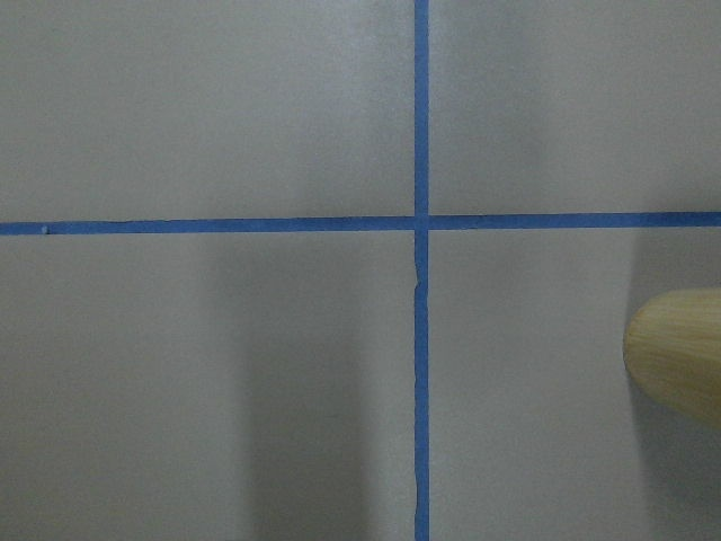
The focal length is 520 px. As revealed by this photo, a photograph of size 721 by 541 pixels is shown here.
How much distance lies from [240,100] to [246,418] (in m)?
0.233

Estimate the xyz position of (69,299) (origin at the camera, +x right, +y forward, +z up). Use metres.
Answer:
(-0.222, 0.394, -0.023)

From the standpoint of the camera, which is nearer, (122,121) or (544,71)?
(544,71)

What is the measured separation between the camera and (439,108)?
369mm

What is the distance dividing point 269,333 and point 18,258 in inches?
8.07

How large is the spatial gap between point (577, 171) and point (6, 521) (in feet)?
1.628

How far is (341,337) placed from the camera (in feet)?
1.225

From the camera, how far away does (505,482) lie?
1.180ft

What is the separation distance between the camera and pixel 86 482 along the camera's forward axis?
390 mm

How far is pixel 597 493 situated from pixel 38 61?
1.697 feet

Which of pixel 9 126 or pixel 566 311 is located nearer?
pixel 566 311

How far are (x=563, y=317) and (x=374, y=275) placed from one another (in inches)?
5.25

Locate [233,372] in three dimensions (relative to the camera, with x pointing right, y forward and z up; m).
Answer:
(-0.094, 0.380, -0.076)

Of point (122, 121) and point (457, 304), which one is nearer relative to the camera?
point (457, 304)

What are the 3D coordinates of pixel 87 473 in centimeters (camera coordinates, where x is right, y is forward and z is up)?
(-20.6, 39.0, -15.4)

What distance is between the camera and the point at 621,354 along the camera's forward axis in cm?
35.4

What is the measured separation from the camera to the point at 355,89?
37.6 cm

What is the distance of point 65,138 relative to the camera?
15.60 inches

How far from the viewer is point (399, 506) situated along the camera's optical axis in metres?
0.367

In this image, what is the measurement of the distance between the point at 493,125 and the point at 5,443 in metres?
0.436

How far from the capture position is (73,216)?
39.5 cm
